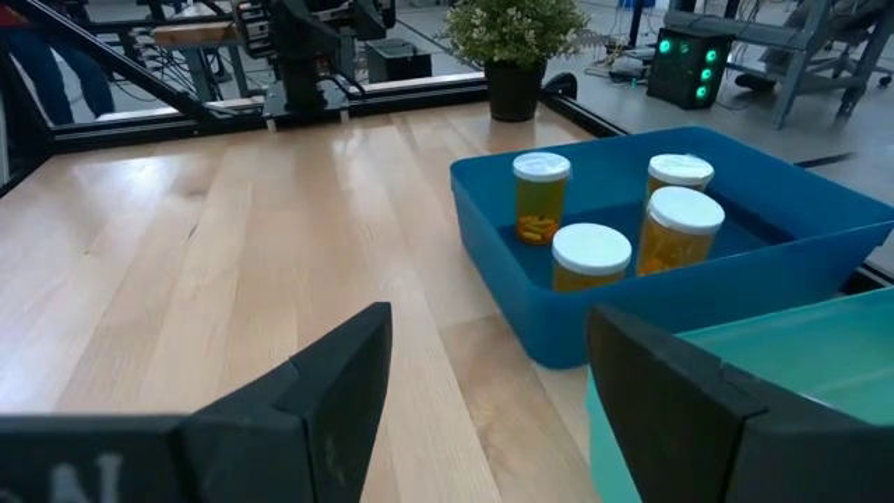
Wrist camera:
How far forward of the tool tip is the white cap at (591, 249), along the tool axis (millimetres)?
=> around 145 mm
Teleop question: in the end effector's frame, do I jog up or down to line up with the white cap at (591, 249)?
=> down
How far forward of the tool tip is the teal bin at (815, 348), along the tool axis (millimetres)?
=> around 103 mm
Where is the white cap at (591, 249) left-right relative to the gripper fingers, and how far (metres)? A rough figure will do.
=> right 0.07 m
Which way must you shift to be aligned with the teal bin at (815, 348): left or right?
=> right
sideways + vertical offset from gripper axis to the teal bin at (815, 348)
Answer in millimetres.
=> right 179 mm, down 71 mm
